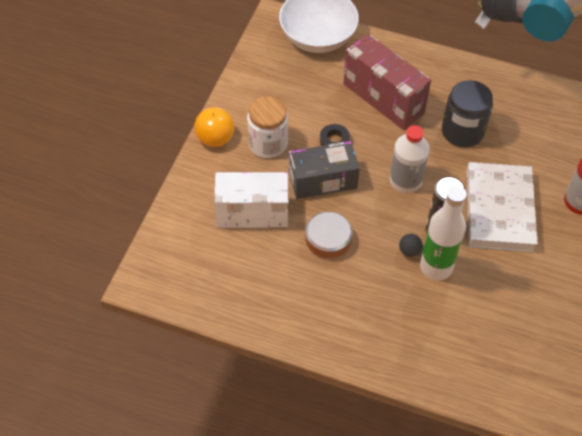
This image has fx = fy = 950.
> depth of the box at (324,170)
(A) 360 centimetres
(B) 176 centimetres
B
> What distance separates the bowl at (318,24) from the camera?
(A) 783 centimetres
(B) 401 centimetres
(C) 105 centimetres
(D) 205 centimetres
D
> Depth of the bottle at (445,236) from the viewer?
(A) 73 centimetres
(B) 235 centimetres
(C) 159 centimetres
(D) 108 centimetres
C
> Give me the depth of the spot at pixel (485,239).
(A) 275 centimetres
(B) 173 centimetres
B
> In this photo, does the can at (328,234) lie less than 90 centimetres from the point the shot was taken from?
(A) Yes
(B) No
B
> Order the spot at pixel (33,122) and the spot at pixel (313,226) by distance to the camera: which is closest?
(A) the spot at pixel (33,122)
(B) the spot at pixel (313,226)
B
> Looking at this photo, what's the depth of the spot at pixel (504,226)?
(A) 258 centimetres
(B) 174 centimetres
B
